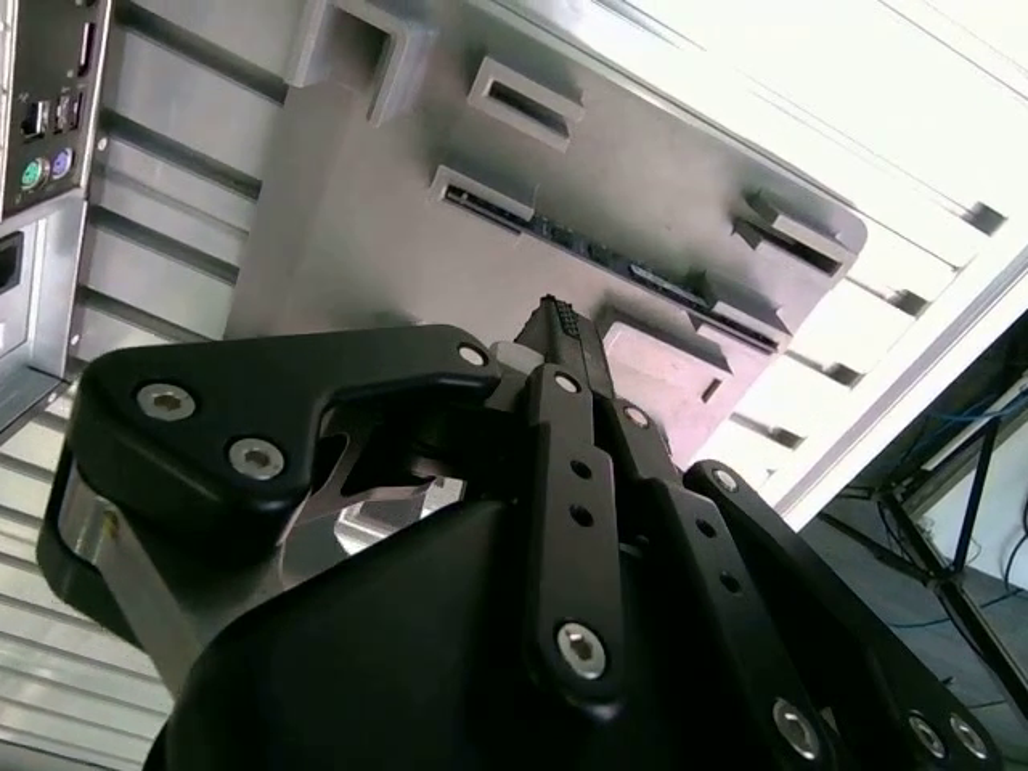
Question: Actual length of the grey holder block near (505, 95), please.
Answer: 1.4 in

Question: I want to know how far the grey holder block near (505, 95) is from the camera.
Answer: 8.0 in

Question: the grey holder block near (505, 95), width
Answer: 0.6 in

